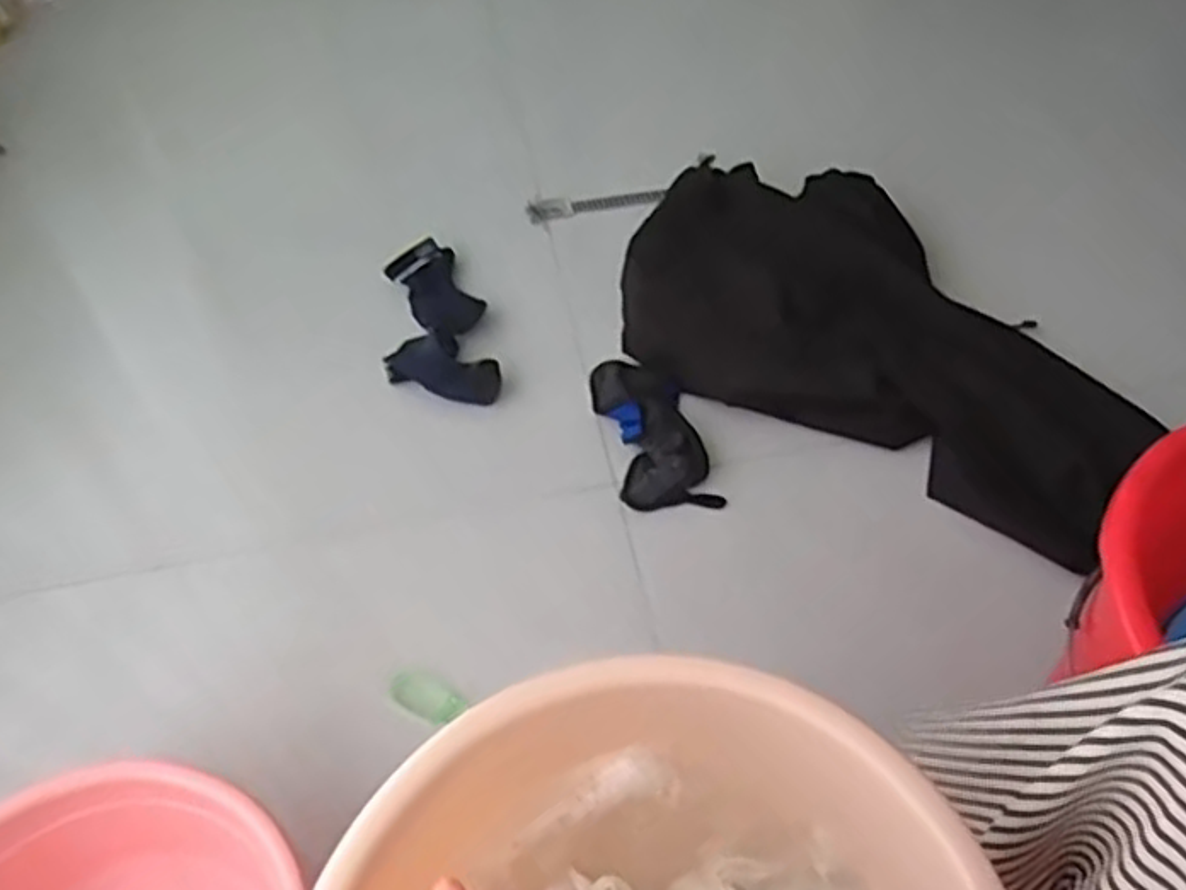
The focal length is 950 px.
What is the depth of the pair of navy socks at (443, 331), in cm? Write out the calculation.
Edge pixels: (431, 237), (431, 393)
Physical size ≈ 18.3 cm
Apparent size = 393 − 237 = 156 px
Distance = focal length × physical size ÷ apparent size = 950 × 18.3 ÷ 156 = 111.4 cm
